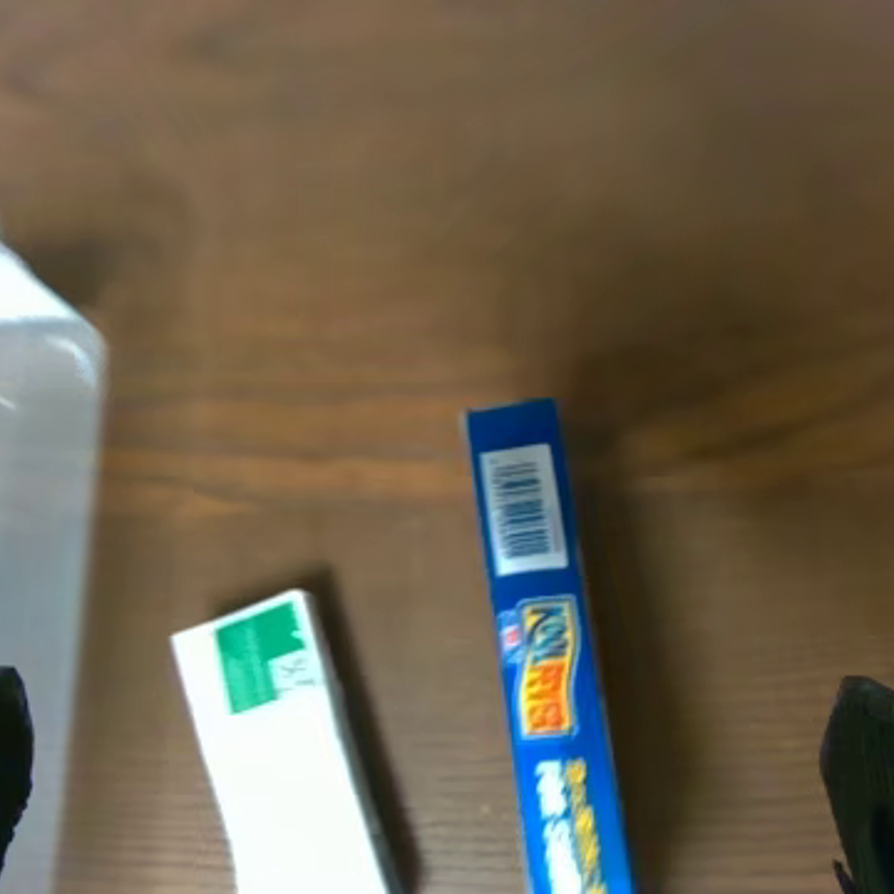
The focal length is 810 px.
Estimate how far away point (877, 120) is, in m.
0.33
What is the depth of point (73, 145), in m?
0.41
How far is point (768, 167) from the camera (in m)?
0.34
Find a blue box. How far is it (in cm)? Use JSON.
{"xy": [572, 828], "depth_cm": 18.9}
